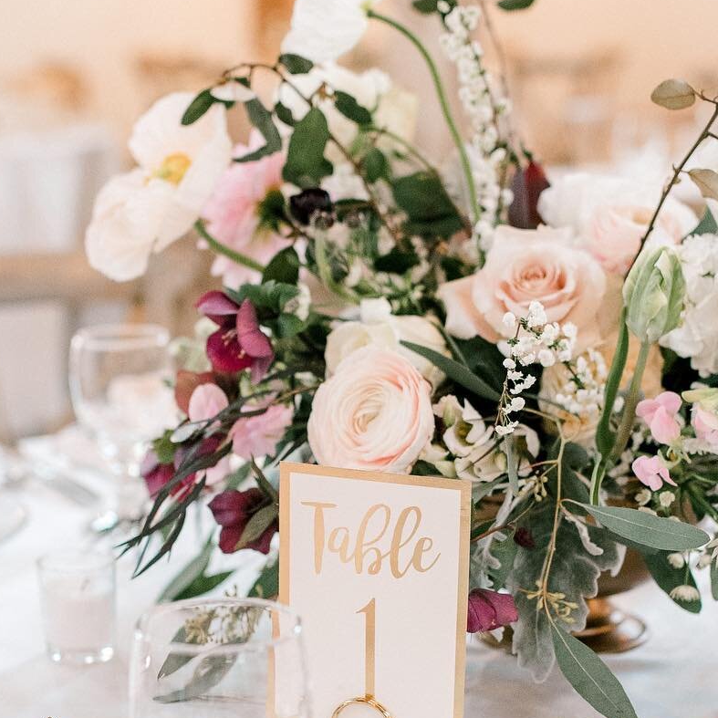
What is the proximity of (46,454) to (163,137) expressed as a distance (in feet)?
2.12

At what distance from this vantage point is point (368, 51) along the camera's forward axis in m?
7.00

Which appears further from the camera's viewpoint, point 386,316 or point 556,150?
point 556,150

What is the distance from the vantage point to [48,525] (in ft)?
4.58

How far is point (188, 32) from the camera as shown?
8.72 meters

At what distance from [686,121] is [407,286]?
4752 millimetres

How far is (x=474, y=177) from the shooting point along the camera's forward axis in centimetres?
104

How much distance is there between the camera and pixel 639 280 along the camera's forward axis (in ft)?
2.68

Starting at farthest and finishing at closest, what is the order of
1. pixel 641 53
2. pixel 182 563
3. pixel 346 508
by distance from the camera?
pixel 641 53, pixel 182 563, pixel 346 508

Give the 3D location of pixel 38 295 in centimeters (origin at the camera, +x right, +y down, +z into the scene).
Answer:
(-47, -9, 213)

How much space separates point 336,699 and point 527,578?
138 millimetres

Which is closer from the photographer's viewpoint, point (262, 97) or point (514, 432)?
point (514, 432)

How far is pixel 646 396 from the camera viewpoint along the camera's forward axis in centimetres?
93

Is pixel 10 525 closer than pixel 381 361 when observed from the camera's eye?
No

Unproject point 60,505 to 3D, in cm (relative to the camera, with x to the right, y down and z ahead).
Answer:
(-29, 14, 145)

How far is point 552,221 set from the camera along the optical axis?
101cm

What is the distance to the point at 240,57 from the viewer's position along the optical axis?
870 centimetres

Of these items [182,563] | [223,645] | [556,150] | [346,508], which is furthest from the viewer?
[556,150]

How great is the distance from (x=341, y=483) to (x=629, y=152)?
3355mm

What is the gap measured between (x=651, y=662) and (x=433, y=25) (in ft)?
4.37

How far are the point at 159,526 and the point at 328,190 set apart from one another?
274mm

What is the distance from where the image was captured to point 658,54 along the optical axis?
8.53m

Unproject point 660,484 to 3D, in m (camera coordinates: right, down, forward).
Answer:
(0.18, 0.07, 0.87)
